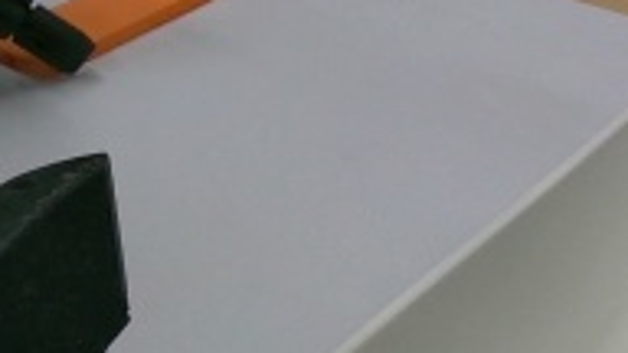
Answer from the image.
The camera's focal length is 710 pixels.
> Between the spot at 570,335 and the spot at 374,204, which is at greater depth? Answer in a sentence.
I'd go with the spot at 374,204.
> Between the spot at 610,318 and the spot at 129,331, which is at greater depth? Answer in a sentence.
I'd go with the spot at 129,331.
> Between the spot at 152,279 and the spot at 488,138, which is at greater depth? Answer in a sentence.
I'd go with the spot at 488,138.
> Range to the spot at 338,259? Tell me briefly.
28.9 centimetres, roughly.
